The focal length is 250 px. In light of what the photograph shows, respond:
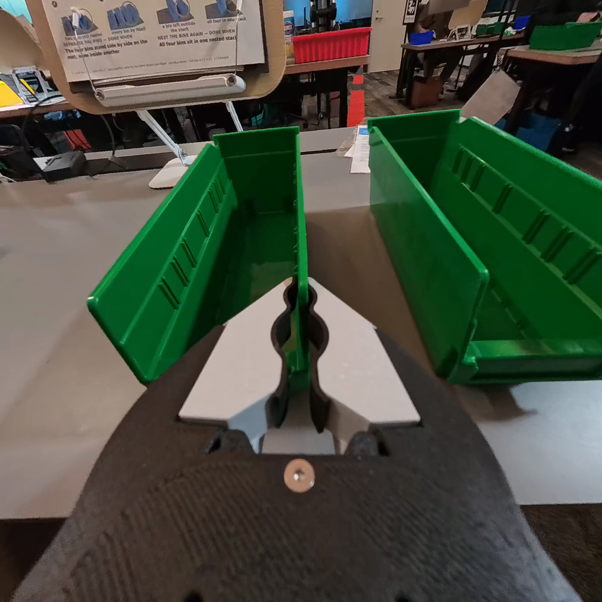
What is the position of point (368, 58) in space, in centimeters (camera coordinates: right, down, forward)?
(36.0, -129.7, 135.1)

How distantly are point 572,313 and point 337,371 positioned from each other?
18.5 cm

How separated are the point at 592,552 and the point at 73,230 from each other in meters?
1.280

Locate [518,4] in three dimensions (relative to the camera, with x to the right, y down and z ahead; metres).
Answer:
(2.355, -3.209, 2.731)

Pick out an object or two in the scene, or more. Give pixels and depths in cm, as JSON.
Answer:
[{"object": "long green bin", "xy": [208, 247], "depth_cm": 23.4}, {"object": "grey table", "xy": [49, 293], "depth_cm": 28.8}]

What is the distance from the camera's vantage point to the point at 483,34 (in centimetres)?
308.6

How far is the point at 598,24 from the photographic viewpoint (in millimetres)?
1450

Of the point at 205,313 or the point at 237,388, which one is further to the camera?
the point at 205,313

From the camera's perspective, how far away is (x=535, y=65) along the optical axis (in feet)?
5.521

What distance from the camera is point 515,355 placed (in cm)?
13.4

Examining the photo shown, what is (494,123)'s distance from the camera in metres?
2.003

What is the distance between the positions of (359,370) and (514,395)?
164mm

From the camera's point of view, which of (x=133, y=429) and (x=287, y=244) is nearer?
(x=133, y=429)

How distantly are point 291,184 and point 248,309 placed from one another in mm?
280

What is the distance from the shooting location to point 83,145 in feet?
5.780

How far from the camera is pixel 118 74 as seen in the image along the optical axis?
35.4 cm

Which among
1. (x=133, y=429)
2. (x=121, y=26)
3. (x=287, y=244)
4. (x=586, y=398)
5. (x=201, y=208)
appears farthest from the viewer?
(x=121, y=26)

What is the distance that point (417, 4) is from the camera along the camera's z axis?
11.313 ft
